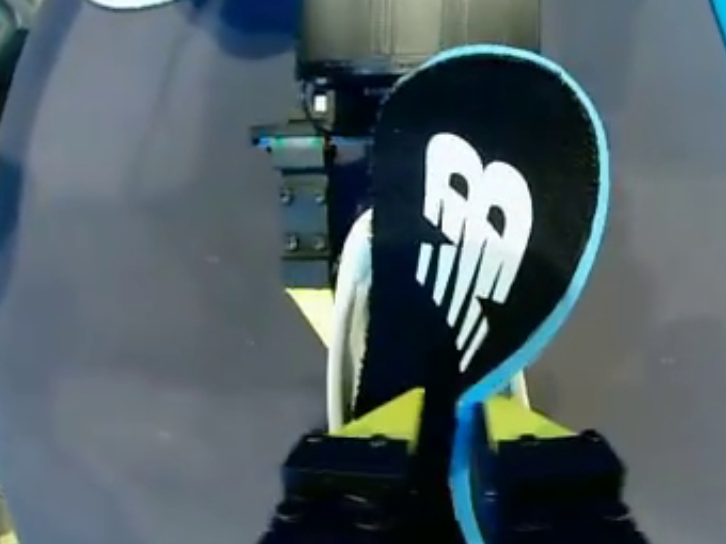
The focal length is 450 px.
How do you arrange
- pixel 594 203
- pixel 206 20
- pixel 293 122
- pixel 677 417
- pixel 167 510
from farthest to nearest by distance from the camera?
pixel 206 20 > pixel 167 510 > pixel 677 417 > pixel 293 122 > pixel 594 203

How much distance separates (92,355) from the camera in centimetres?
27.4

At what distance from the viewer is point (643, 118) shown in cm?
23.1

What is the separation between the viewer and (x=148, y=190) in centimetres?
27.7

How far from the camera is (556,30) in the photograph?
0.24m

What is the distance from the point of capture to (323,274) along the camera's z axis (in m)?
0.19

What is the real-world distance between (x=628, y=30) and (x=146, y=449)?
43.5cm

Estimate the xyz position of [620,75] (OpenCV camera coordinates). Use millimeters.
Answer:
(162, -127, 235)

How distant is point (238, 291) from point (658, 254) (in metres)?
0.25

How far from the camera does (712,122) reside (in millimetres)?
222

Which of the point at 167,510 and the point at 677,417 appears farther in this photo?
the point at 167,510

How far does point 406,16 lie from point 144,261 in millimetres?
236

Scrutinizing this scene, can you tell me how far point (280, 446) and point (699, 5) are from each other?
43.2cm

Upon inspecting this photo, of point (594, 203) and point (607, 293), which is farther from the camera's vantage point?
point (607, 293)

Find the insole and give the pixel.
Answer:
(479,237)

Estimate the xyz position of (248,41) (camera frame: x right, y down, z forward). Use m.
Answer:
(-0.086, -0.155, 0.277)

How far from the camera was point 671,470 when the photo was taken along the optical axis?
21.0 cm

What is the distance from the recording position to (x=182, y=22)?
0.29 meters
